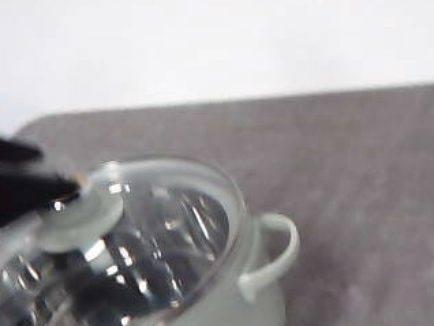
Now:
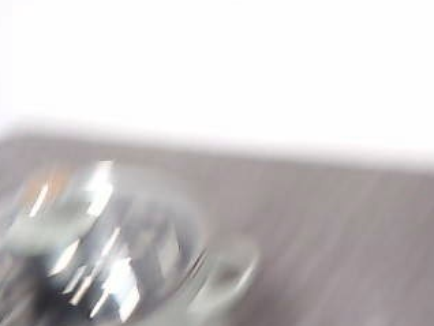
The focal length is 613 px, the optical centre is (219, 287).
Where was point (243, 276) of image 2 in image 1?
[288, 242]
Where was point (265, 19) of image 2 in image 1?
out of view
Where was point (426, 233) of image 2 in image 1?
out of view
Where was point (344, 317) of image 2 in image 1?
[408, 258]
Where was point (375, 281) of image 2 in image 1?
out of view
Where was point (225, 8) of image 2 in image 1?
out of view
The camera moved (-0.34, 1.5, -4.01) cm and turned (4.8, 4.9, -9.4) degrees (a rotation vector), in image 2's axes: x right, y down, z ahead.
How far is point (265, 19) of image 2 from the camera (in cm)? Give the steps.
Same point in image 1: out of view, so can't triangulate
Depth by eye ≈ 80.4 cm
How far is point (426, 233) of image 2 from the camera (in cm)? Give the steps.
Same point in image 1: out of view, so can't triangulate
Depth by eye ≈ 68.4 cm
